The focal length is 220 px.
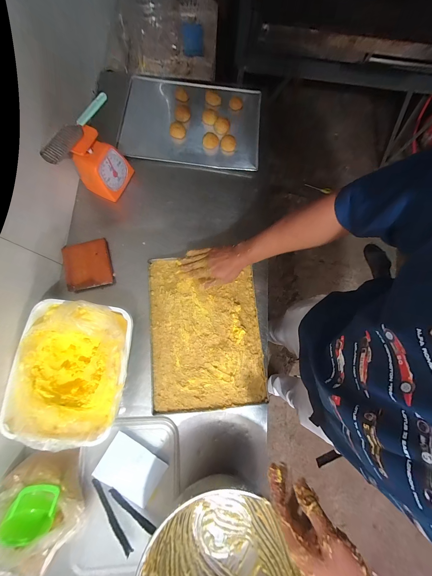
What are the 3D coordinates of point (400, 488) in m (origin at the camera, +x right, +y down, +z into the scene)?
(0.189, 0.206, 0.225)

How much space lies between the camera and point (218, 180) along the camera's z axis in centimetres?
71.5

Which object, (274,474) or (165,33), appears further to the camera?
(165,33)

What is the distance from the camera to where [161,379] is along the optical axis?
0.58 metres

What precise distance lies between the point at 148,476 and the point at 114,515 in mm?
111

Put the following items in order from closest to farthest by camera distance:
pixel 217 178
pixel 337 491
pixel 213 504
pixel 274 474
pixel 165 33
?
pixel 274 474 → pixel 213 504 → pixel 217 178 → pixel 165 33 → pixel 337 491

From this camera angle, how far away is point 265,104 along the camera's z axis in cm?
134.8

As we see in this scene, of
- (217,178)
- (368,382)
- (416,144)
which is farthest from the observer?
(416,144)

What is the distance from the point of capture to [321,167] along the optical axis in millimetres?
1676

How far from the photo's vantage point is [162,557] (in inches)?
18.19

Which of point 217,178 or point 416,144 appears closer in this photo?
point 217,178

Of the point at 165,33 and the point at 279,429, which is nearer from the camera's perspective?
the point at 165,33

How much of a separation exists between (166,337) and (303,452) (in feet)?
4.22

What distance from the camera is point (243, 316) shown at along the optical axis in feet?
1.98

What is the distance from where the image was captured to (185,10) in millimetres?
1018

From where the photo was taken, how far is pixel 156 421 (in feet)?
1.85

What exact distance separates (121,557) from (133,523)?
0.06 meters

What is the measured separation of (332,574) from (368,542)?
1.58 meters

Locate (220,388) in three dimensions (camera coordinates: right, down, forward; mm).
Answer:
(12, 261, 569)

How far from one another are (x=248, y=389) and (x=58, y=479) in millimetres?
468

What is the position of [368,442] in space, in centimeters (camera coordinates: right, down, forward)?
(17.9, 18.1, 25.6)

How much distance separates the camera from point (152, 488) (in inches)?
20.64

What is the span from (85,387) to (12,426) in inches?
5.68
